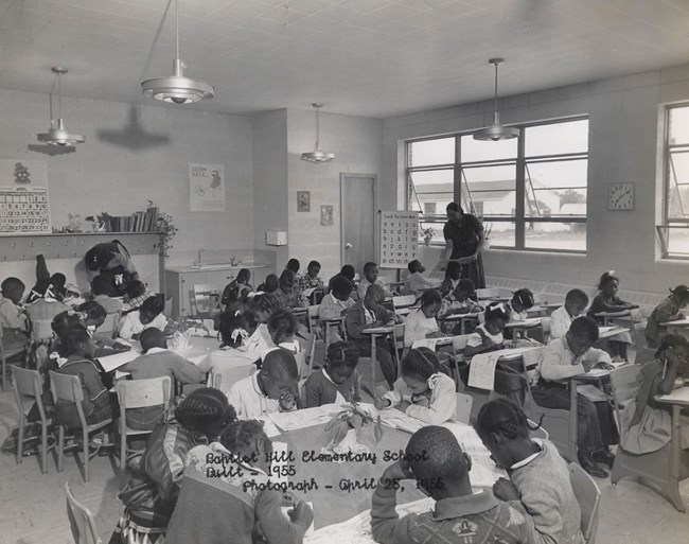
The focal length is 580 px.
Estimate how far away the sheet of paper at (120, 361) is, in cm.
422.7
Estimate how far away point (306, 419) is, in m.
3.031
